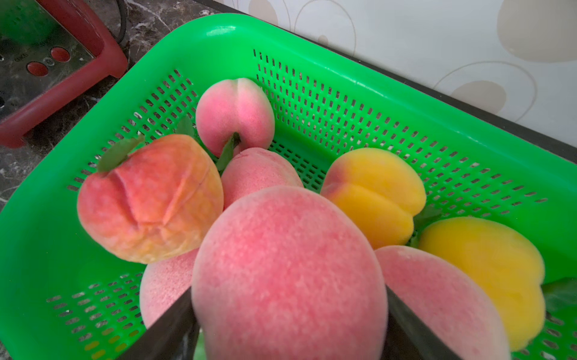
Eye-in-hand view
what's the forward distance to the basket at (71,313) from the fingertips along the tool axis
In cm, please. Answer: roughly 2.0 centimetres
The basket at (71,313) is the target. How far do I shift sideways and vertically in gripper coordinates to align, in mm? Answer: left: 147 millimetres; down: 49 millimetres
